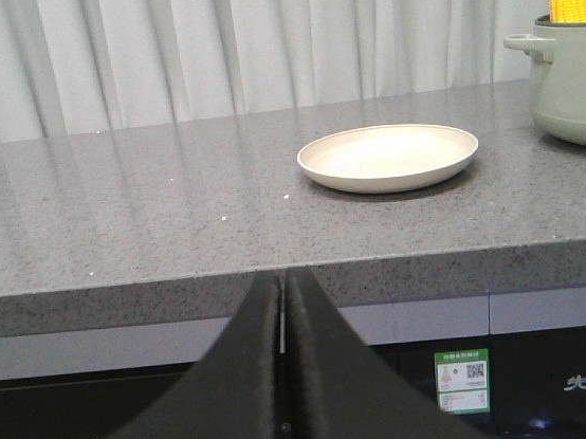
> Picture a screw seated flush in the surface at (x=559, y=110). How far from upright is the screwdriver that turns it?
90 deg
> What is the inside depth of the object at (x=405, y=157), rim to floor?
0.02m
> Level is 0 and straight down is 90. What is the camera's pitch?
23 deg
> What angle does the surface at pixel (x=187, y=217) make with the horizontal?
0 deg
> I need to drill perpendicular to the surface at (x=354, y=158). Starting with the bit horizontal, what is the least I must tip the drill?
82 deg
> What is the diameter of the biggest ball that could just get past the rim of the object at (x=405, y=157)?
0.19m
